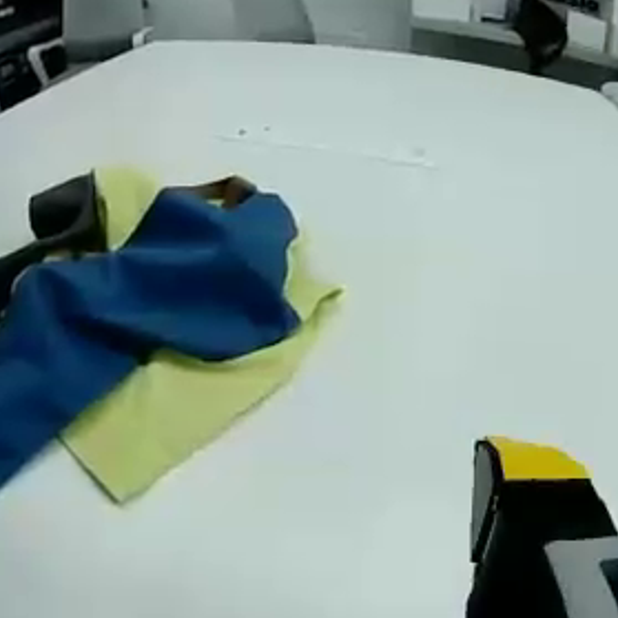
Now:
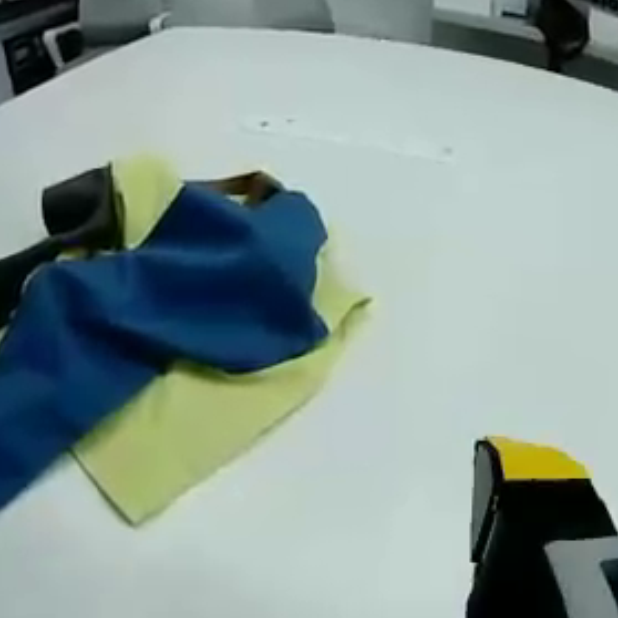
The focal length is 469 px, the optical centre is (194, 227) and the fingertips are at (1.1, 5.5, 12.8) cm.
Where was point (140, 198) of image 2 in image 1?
[121, 203]
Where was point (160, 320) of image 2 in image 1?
[142, 314]
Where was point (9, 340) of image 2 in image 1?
[1, 336]
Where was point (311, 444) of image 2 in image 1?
[286, 425]
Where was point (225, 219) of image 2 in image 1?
[201, 220]
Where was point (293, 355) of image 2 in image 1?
[267, 344]
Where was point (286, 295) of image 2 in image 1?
[259, 288]
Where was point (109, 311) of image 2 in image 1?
[94, 307]
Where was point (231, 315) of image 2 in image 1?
[208, 308]
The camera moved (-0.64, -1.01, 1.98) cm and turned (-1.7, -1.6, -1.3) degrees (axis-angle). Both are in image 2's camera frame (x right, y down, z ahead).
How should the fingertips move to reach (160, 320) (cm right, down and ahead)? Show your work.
Same point in image 1: (142, 314)
Lens distortion: small
Corrected for the turn = (142, 314) rotated by (1.7, 1.6, 1.3) degrees = (154, 298)
Parallax in y = 298 - 320 = -22 px
Pixels from centre = 298 - 227 = 71 px
Depth = (focal length * move down - pixels from centre * move ahead) / parallax = (469 * (-1.01) - 71 * 1.98) / (-22) = (-473.69 - 140.58) / (-22) = -614.27 / (-22) = 27.9 cm
Right of the camera = (x - centre x) * depth / focal length = (160 - 194) * 27.9 / 469 = -2.0 cm
Down from the camera = (y - centre y) * depth / focal length = (320 - 227) * 27.9 / 469 = 5.5 cm
Offset = (right, down, depth) - fingertips = (-2.0, 5.5, 27.9) - (1.1, 5.5, 12.8) = (-3.1, 0.0, 15.1) cm
Would the fingertips close on that exact spot? no
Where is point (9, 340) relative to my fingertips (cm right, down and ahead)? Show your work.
Same point in image 1: (1, 336)
Lens distortion: large, but it has little effect on this depth
Corrected for the turn = (1, 336) rotated by (1.7, 1.6, 1.3) degrees = (15, 316)
Parallax in y = 316 - 340 = -24 px
Pixels from centre = 316 - 227 = 89 px
Depth = (focal length * move down - pixels from centre * move ahead) / parallax = (469 * (-1.01) - 89 * 1.98) / (-24) = (-473.69 - 176.22) / (-24) = -649.91 / (-24) = 27.1 cm
Right of the camera: about -11.5 cm
Down from the camera: about 7.0 cm
Offset = (right, down, depth) - fingertips = (-11.5, 7.0, 27.1) - (1.1, 5.5, 12.8) = (-12.6, 1.5, 14.3) cm
Would the fingertips close on that exact spot? no
